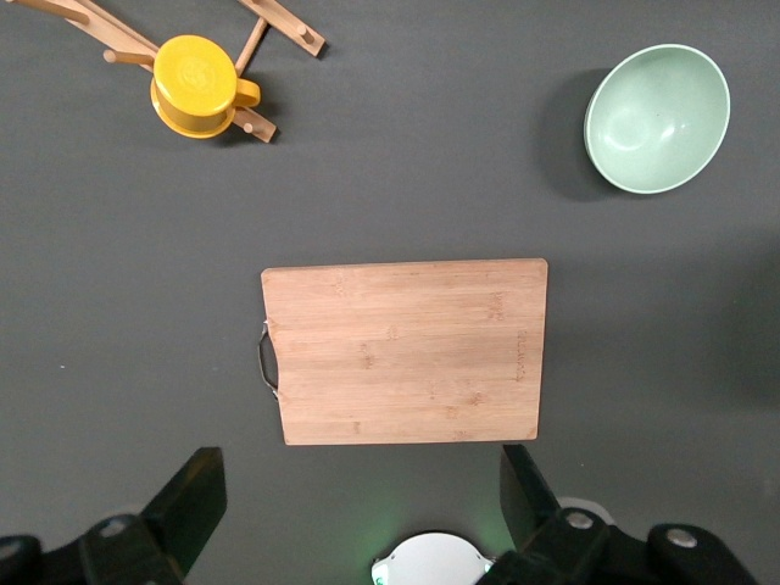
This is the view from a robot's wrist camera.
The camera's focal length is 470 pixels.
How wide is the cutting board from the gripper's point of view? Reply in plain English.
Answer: Somewhere near 325 millimetres.
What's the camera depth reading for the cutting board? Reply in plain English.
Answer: It's 577 millimetres away.
